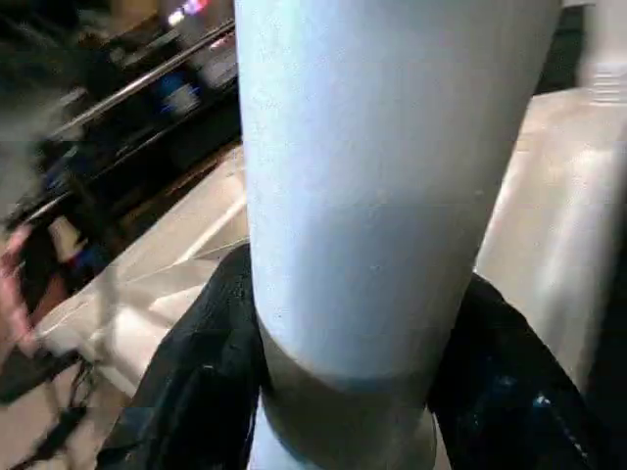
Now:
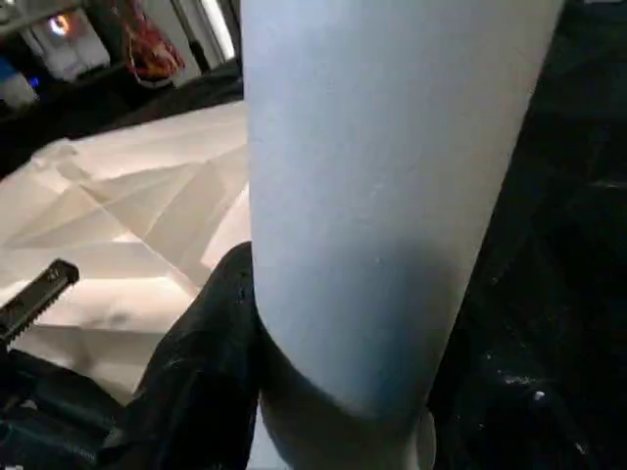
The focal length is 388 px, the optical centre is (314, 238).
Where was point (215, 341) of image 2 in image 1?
on the gripper
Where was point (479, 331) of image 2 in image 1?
on the gripper
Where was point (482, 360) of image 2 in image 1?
on the gripper
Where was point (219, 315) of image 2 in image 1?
on the gripper
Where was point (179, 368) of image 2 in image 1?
on the gripper
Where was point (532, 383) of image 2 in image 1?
on the gripper
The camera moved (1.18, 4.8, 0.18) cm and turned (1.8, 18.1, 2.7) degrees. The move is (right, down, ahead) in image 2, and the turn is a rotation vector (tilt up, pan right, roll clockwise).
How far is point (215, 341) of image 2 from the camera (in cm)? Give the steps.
Same point in image 1: it moves with the camera, so can't triangulate
Estimated depth ≈ 5.9 cm
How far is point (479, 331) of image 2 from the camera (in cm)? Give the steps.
Same point in image 1: it moves with the camera, so can't triangulate
Estimated depth ≈ 6.6 cm
